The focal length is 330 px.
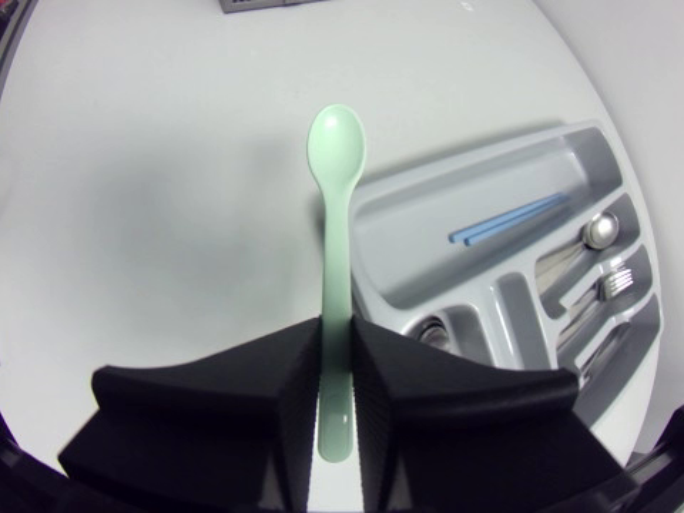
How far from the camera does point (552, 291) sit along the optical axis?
0.264 metres

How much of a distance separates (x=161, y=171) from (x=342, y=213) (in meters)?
0.169

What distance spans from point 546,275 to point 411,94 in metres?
0.217

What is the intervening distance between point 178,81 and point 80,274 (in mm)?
174

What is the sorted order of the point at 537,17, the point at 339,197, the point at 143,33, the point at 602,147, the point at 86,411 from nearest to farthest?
the point at 339,197
the point at 86,411
the point at 143,33
the point at 602,147
the point at 537,17

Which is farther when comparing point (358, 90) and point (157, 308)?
point (358, 90)

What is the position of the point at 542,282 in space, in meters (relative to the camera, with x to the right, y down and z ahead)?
(0.191, 0.027, 0.267)

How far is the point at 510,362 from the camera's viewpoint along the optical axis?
23.7 centimetres

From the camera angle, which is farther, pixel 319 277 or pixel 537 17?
pixel 537 17

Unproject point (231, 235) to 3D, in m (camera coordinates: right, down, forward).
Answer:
(-0.075, -0.014, 0.212)

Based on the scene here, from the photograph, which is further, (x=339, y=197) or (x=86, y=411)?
(x=86, y=411)

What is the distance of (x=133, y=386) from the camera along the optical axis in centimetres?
3.8

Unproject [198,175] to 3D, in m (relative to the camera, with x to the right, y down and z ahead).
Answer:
(-0.103, -0.057, 0.212)

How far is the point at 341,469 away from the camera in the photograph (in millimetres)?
200

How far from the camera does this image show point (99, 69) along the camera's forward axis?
200 millimetres

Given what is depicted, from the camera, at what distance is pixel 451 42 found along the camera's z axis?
0.305 meters

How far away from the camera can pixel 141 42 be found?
0.705ft

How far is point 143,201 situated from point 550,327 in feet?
1.048

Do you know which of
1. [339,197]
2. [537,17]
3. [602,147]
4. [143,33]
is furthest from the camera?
[537,17]

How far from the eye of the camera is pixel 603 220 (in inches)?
11.32

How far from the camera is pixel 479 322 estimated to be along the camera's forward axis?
20.2 centimetres

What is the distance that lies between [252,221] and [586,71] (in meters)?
0.652

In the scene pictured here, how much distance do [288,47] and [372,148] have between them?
12.7 centimetres
